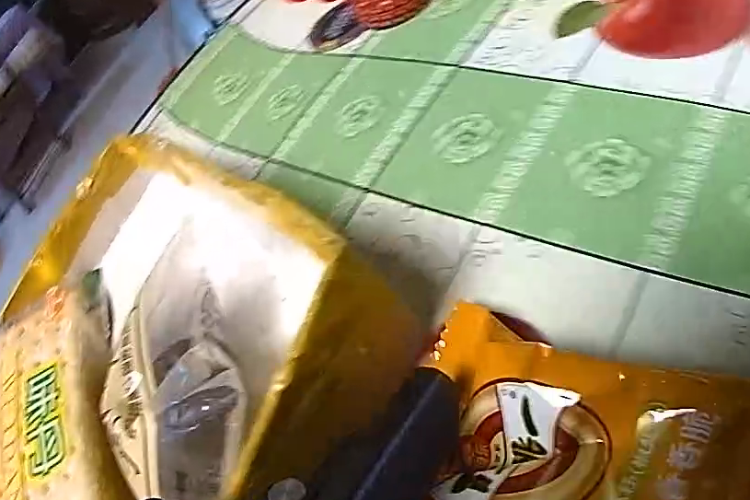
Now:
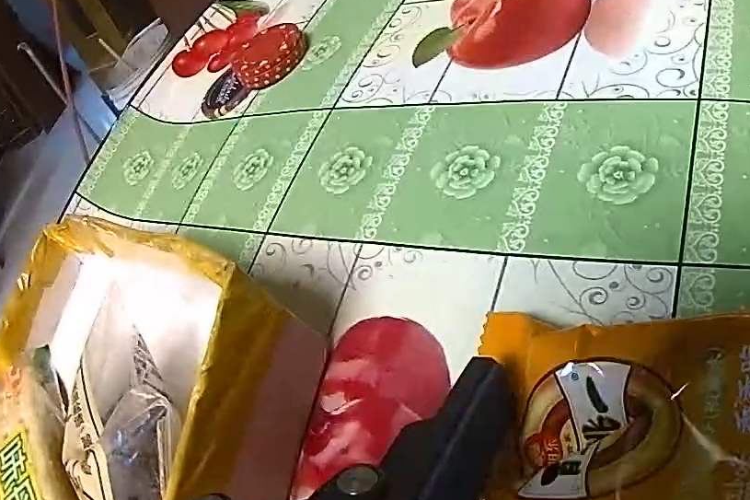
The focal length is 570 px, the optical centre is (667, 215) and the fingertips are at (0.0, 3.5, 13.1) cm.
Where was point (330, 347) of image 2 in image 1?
[429, 334]
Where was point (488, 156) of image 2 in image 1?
[634, 155]
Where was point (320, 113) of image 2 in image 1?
[444, 69]
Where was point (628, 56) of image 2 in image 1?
out of view
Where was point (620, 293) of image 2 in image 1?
out of view
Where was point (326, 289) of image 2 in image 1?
[431, 268]
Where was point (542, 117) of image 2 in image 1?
[697, 123]
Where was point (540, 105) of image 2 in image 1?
[695, 109]
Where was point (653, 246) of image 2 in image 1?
out of view
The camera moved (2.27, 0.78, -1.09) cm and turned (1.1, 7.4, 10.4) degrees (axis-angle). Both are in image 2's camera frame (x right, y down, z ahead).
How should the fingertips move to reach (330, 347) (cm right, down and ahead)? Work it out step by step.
Same point in image 1: (429, 334)
Lens distortion: too large to triangulate
Depth ≈ 13.4 cm
Right of the camera ≈ -9.3 cm
Down from the camera ≈ 3.6 cm
From the fingertips = (right, down, depth) - fingertips = (-9.3, 3.6, 13.4) - (0.0, 3.5, 13.1) = (-9.3, 0.1, 0.3) cm
If I closed now, would that point be between the fingertips? no
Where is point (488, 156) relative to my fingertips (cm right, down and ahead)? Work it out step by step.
Same point in image 1: (634, 155)
Lens distortion: too large to triangulate
Depth ≈ 16.9 cm
Right of the camera ≈ -5.5 cm
Down from the camera ≈ -1.8 cm
From the fingertips = (right, down, depth) - fingertips = (-5.5, -1.8, 16.9) - (0.0, 3.5, 13.1) = (-5.5, -5.3, 3.8) cm
If I closed now, would that point be between the fingertips? no
